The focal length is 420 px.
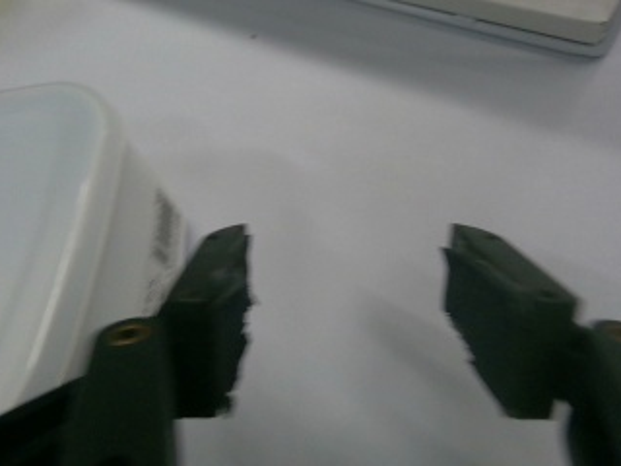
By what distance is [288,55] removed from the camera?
21.4 centimetres

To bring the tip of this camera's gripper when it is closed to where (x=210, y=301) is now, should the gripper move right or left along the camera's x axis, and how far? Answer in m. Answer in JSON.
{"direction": "left", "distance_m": 0.026}

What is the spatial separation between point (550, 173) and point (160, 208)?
0.456 ft

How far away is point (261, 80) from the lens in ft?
0.688

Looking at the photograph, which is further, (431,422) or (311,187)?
(311,187)

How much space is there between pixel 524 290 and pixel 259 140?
14.4 cm

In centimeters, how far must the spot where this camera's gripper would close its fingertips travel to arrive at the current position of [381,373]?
4.5

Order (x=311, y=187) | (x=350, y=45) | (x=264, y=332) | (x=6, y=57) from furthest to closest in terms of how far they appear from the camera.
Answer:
(x=6, y=57) → (x=350, y=45) → (x=311, y=187) → (x=264, y=332)

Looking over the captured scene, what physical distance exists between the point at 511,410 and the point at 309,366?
0.249ft

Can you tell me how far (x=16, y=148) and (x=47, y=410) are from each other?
0.099 metres

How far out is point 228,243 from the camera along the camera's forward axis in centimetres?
9.0

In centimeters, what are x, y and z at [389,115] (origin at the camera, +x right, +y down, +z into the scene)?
(3.4, -5.1, 18.2)

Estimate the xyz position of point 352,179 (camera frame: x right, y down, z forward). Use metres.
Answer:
(0.017, -0.021, 0.170)

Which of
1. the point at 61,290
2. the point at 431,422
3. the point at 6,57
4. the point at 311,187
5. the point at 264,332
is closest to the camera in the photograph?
the point at 61,290

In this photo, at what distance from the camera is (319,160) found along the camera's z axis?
178mm

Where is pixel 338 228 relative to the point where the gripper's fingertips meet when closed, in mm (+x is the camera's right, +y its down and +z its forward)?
(2, -8, 48)

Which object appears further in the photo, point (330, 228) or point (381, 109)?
point (381, 109)

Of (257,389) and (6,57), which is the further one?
(6,57)

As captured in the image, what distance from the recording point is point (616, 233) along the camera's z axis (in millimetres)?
137

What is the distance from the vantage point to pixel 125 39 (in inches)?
9.97

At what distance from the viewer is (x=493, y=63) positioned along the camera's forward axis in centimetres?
18.3

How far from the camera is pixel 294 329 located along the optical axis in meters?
0.145

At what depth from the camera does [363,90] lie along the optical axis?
19.2cm

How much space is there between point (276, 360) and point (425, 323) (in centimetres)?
5.1

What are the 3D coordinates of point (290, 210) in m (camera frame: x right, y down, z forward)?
(-0.008, -0.009, 0.169)

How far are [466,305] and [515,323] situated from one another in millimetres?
16

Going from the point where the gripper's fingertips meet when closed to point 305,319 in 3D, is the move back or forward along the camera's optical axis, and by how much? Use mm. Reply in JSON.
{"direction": "forward", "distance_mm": 34}
